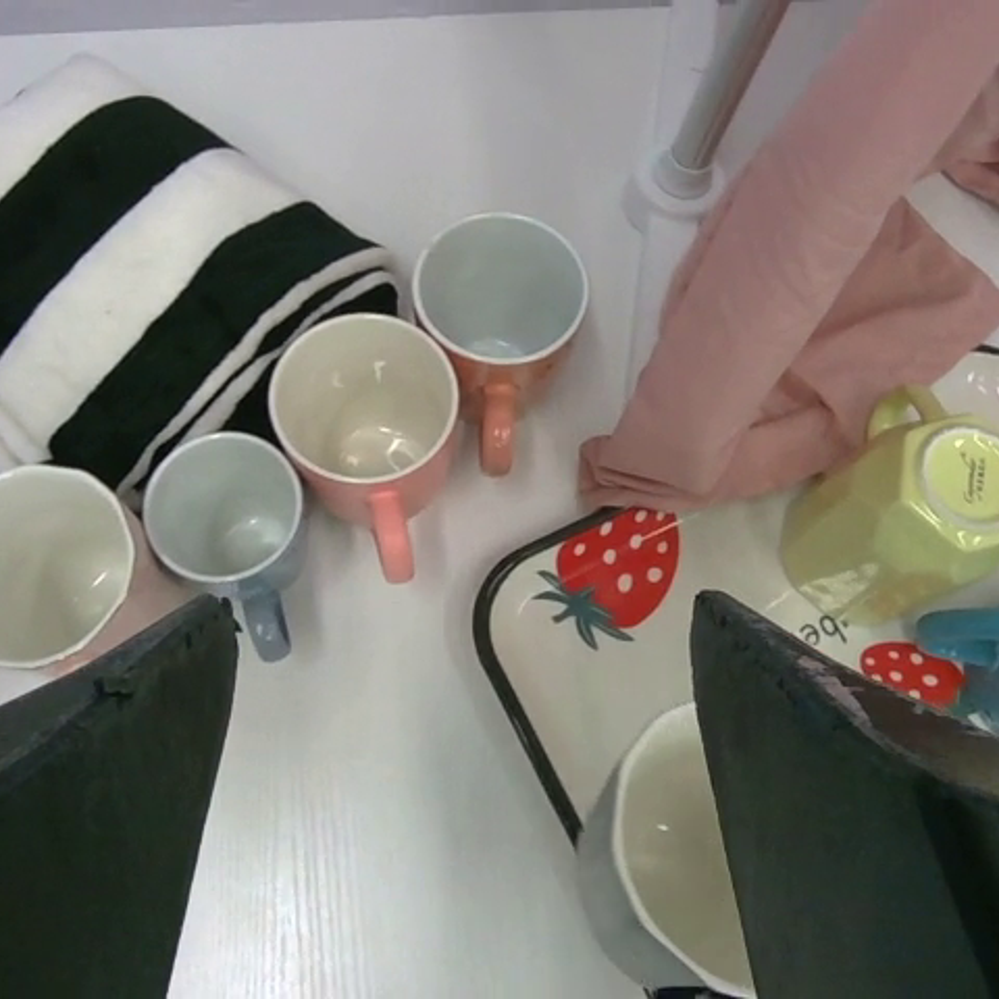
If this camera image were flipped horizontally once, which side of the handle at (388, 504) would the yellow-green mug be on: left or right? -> left
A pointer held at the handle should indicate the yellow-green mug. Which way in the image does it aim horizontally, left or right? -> right
